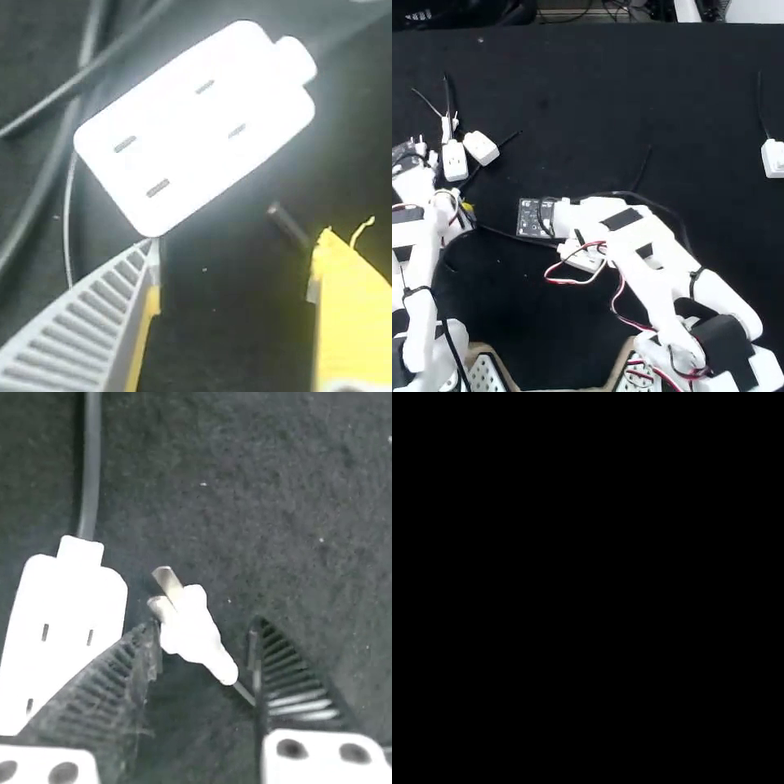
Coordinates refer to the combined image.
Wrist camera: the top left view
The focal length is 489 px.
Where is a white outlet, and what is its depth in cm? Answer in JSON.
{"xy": [195, 128], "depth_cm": 11.1}
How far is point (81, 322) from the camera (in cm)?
9.5
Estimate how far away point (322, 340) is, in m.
0.090
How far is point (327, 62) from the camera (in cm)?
13.3
